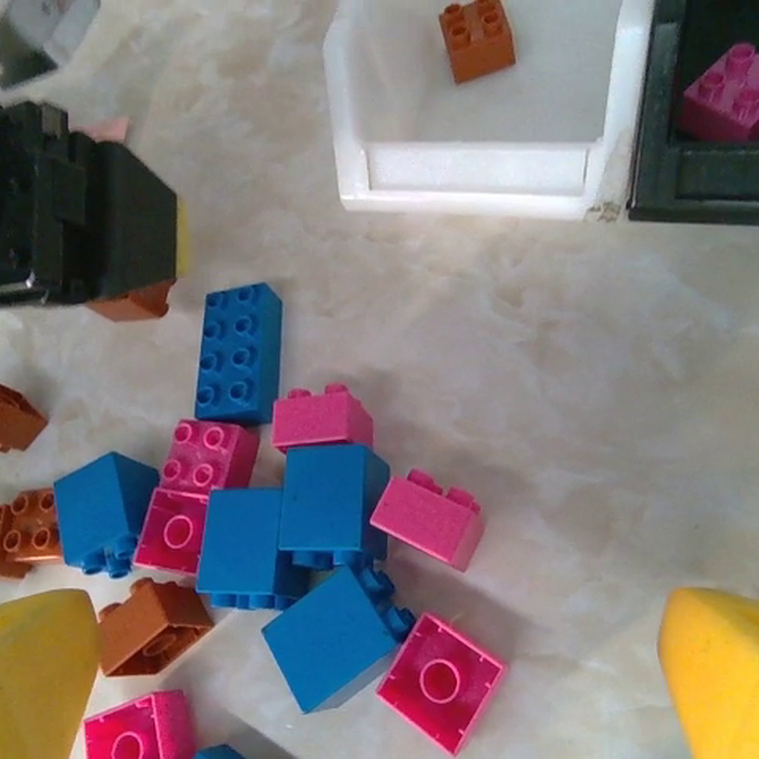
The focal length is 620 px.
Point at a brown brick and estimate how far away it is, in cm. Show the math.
Location: (476, 40)
Edge pixels: (447, 46), (511, 30)
Span in the image = √((511 − 447)² + (46 − 30)²) = 66 px
True span ≈ 3.2 cm
Distance from the camera = focal length × true span ÷ span in the image = 620 × 3.2 ÷ 66 = 30.1 cm
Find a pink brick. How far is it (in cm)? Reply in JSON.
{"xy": [740, 90], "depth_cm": 24.3}
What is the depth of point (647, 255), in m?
0.26
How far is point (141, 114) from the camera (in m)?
0.40
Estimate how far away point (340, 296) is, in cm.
29.7
